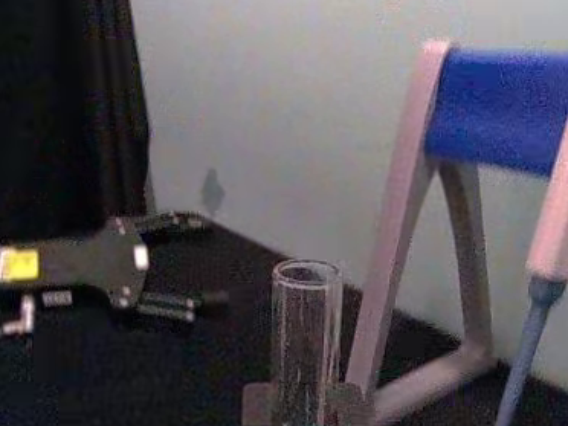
Depth estimate for the surface at [330, 78], please. In cm, please. Reply in plain English.

Its depth is about 64.5 cm.

I want to know how far the surface at [370, 332] is from the camera. In cm, please. Reply in plain English.

Somewhere near 42.4 cm.

So how far is the surface at [12, 43] from the surface at [229, 321]? In cm, please. Reply in plain English.

approx 61.4 cm

Q: distance between the surface at [497, 237] and the surface at [61, 159]? In cm, please. Reply in plain English.

It's about 75.3 cm.

which is nearer, the surface at [229, 321] or the surface at [61, 159]
Reply in plain English.

The surface at [229, 321].

Given 90 cm, is the surface at [495, 359] nearer the camera than that? Yes or no?

Yes.

